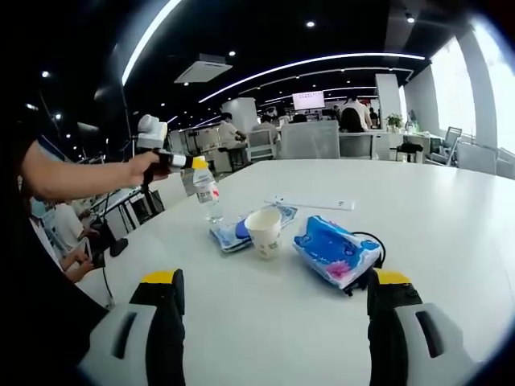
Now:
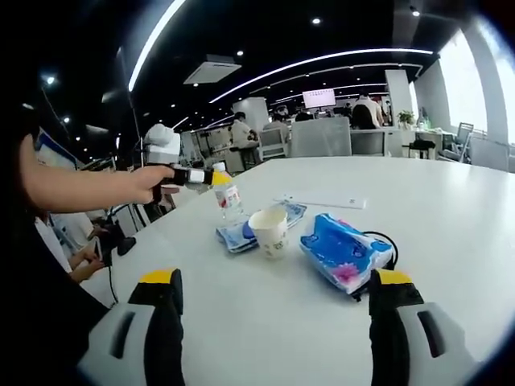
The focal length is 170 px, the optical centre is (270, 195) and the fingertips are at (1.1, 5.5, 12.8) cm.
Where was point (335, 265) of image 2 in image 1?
[328, 263]
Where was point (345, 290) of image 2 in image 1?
[338, 286]
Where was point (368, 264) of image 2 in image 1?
[358, 262]
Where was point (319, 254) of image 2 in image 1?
[312, 253]
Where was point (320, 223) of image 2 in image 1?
[312, 224]
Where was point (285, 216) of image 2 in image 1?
[279, 217]
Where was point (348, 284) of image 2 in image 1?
[340, 280]
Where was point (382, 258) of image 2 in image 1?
[371, 256]
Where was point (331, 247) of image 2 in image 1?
[323, 246]
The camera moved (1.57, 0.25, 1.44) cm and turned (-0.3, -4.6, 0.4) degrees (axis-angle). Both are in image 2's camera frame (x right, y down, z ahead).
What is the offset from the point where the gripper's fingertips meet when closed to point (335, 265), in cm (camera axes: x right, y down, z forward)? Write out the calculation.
Same point in image 1: (328, 263)
Lens distortion: too large to triangulate
Depth ≈ 22.3 cm
Right of the camera ≈ 9.6 cm
Down from the camera ≈ 10.3 cm
Offset = (right, down, depth) − fingertips = (9.6, 10.3, 22.3) − (1.1, 5.5, 12.8) = (8.5, 4.8, 9.5) cm
If I closed now, would that point be between the fingertips? no
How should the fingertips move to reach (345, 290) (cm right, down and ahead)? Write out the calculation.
Same point in image 1: (338, 286)
Lens distortion: too large to triangulate
Depth ≈ 19.2 cm
Right of the camera ≈ 10.4 cm
Down from the camera ≈ 13.2 cm
Offset = (right, down, depth) − fingertips = (10.4, 13.2, 19.2) − (1.1, 5.5, 12.8) = (9.3, 7.7, 6.4) cm
If I closed now, would that point be between the fingertips? no
